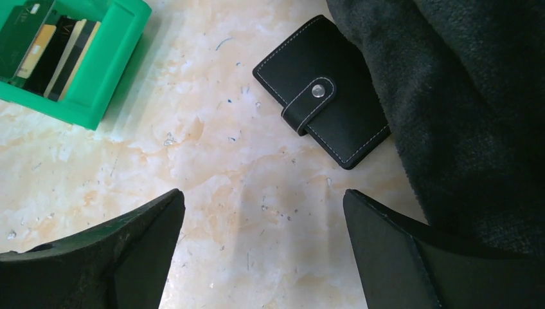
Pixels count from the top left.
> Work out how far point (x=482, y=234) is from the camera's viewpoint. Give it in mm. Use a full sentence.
The camera is separated from point (x=482, y=234) by 91 mm.
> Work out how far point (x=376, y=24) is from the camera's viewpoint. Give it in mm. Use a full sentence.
The camera is separated from point (x=376, y=24) by 116 mm.
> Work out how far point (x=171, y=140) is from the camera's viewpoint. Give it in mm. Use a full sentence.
The camera is separated from point (x=171, y=140) by 239 mm.
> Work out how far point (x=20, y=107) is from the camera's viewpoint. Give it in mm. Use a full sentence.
The camera is separated from point (x=20, y=107) by 287 mm.
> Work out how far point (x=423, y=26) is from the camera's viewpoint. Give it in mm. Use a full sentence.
The camera is separated from point (x=423, y=26) by 101 mm.
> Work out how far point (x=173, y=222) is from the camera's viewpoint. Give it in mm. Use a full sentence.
The camera is separated from point (x=173, y=222) by 133 mm.
